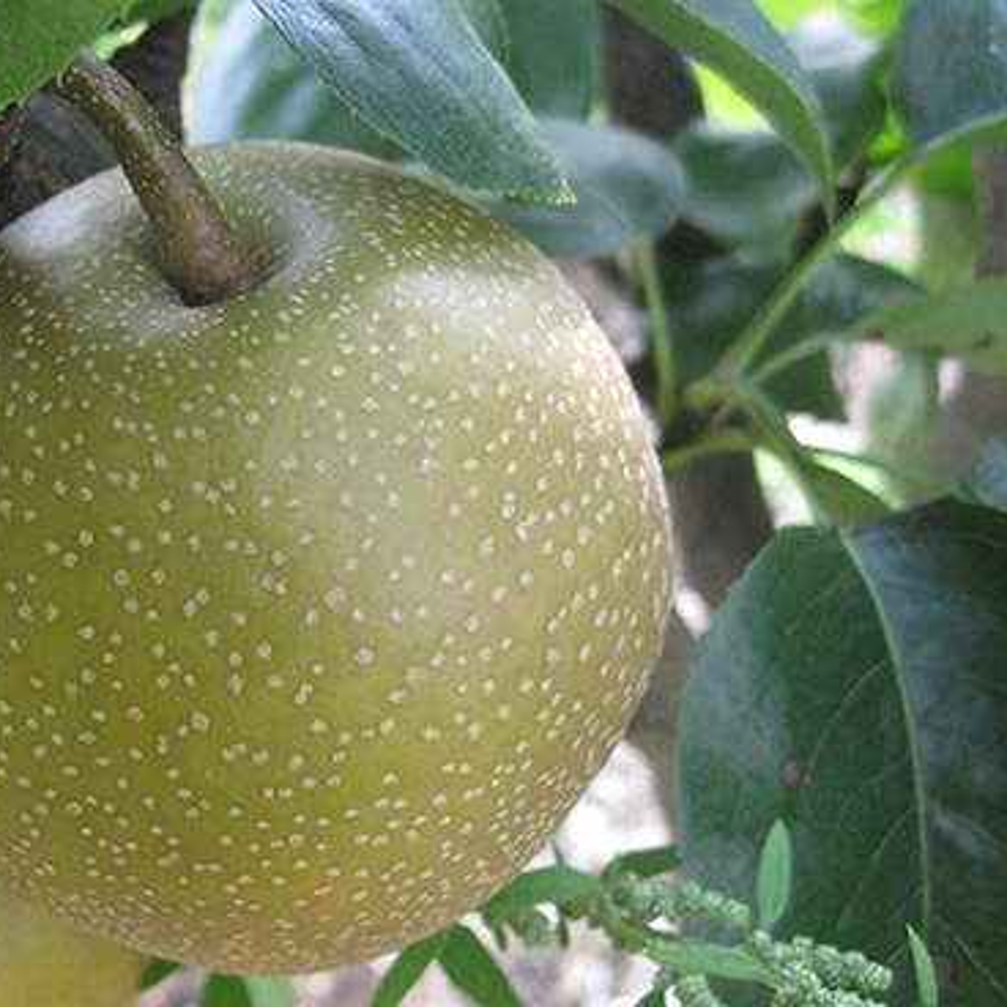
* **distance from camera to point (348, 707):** 0.22 m
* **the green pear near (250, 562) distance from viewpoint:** 0.22 m
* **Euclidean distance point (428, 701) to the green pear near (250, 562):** 0.02 m
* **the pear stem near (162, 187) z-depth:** 0.24 m
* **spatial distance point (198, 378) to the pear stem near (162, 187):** 0.02 m
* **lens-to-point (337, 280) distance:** 0.23 m
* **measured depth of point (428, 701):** 0.22 m
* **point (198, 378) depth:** 0.23 m
